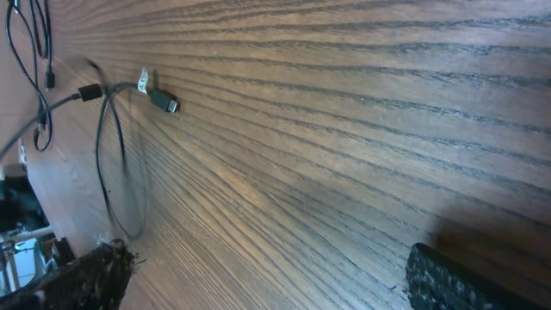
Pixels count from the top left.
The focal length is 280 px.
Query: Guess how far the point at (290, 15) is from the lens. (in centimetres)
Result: Approx. 13.0 centimetres
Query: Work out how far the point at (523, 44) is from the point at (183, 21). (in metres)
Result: Approx. 0.180 metres
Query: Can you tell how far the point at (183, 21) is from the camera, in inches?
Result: Approx. 7.4 inches
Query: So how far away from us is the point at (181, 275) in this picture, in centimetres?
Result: Approx. 24.0 centimetres
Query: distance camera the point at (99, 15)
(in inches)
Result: Approx. 11.3 inches
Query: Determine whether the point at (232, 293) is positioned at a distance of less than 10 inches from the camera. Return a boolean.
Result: True
